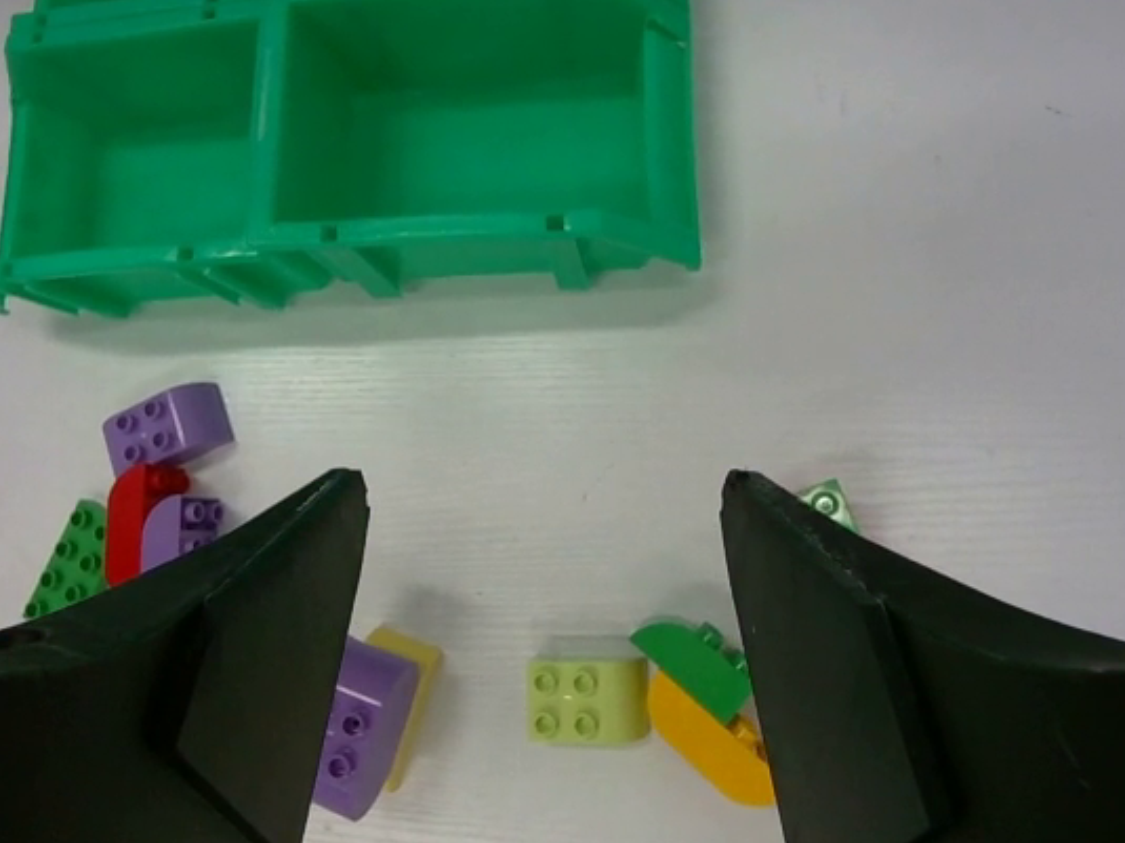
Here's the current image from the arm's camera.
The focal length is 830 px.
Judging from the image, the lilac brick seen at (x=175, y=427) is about 57 millimeters long.
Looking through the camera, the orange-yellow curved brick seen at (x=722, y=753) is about 305 millimeters away.
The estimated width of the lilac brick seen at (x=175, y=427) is 34 millimeters.
